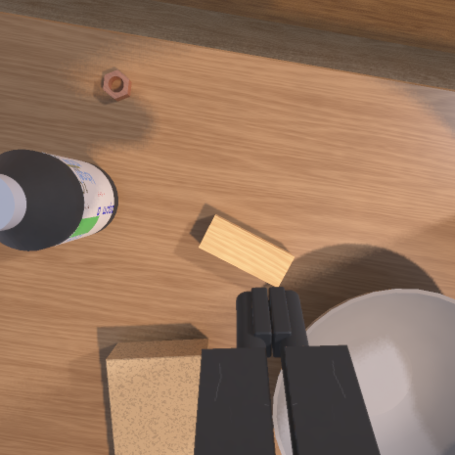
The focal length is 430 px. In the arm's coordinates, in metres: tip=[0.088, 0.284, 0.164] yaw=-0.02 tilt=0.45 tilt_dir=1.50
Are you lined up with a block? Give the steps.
Block: at (247, 250)
Going straight down, the gripper lands at: (246, 243)
Gap right in the image ≈ 0.000 m
Gap up in the image ≈ -0.006 m
Image right, in the arm's axes = (cos(yaw), sin(yaw)) = (cos(-0.02), sin(-0.02)) = (1.000, -0.020)
Image up, in the arm's axes = (-sin(yaw), cos(yaw)) = (0.020, 1.000)
Move = gap right × image right + gap up × image up = 0.000 × (1.000, -0.020) + (-0.006) × (0.020, 1.000) = (0.000, -0.006) m
Goal = tip + move = (0.088, 0.284) + (0.000, -0.006) = (0.088, 0.278) m
Length of the move = √(0.000² + (-0.006)²) = 0.006 m
Lined up (within 0.02 m)? 0.006 < 0.02, so yes
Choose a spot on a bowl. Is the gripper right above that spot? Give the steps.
Bowl: at (421, 380)
Going straight down, the gripper lands at: (246, 243)
Gap right in the image ≈ 0.155 m
Gap up in the image ≈ -0.131 m
Image right, in the arm's axes = (cos(yaw), sin(yaw)) = (cos(-0.02), sin(-0.02)) = (1.000, -0.020)
Image up, in the arm's axes = (-sin(yaw), cos(yaw)) = (0.020, 1.000)
Move = gap right × image right + gap up × image up = 0.155 × (1.000, -0.020) + (-0.131) × (0.020, 1.000) = (0.152, -0.134) m
Goal = tip + move = (0.088, 0.284) + (0.152, -0.134) = (0.240, 0.150) m
Length of the move = √(0.152² + (-0.134)²) = 0.203 m
Lined up (within 0.02 m)? 0.203 ≥ 0.02, so no
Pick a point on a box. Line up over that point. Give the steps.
Box: at (155, 405)
Going straight down, the gripper lands at: (246, 243)
Gap right in the image ≈ -0.078 m
Gap up in the image ≈ -0.127 m
Image right, in the arm's axes = (cos(yaw), sin(yaw)) = (cos(-0.02), sin(-0.02)) = (1.000, -0.020)
Image up, in the arm's axes = (-sin(yaw), cos(yaw)) = (0.020, 1.000)
Move = gap right × image right + gap up × image up = -0.078 × (1.000, -0.020) + (-0.127) × (0.020, 1.000) = (-0.081, -0.125) m
Goal = tip + move = (0.088, 0.284) + (-0.081, -0.125) = (0.007, 0.159) m
Length of the move = √((-0.081)² + (-0.125)²) = 0.149 m
Lined up before moving (within 0.02 m)? 0.149 ≥ 0.02, so no
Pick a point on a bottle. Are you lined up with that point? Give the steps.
Bottle: at (36, 200)
Going straight down, the gripper lands at: (246, 243)
Gap right in the image ≈ -0.120 m
Gap up in the image ≈ 0.041 m
Image right, in the arm's axes = (cos(yaw), sin(yaw)) = (cos(-0.02), sin(-0.02)) = (1.000, -0.020)
Image up, in the arm's axes = (-sin(yaw), cos(yaw)) = (0.020, 1.000)
Move = gap right × image right + gap up × image up = -0.120 × (1.000, -0.020) + 0.041 × (0.020, 1.000) = (-0.119, 0.043) m
Goal = tip + move = (0.088, 0.284) + (-0.119, 0.043) = (-0.031, 0.327) m
Length of the move = √((-0.119)² + 0.043²) = 0.127 m
Lined up (within 0.02 m)? 0.127 ≥ 0.02, so no
